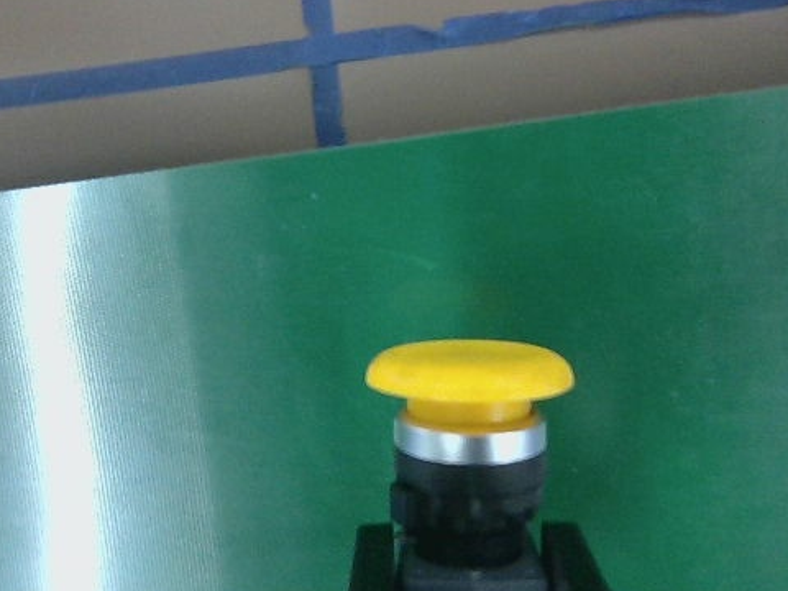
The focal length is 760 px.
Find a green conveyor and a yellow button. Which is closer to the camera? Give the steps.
Green conveyor: at (135, 432), depth ~ 20.0 cm
Yellow button: at (460, 384), depth ~ 14.3 cm
Depths: 14.3 < 20.0
Answer: yellow button
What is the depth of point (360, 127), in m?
0.262
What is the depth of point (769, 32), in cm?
25.7
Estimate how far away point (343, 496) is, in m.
0.200
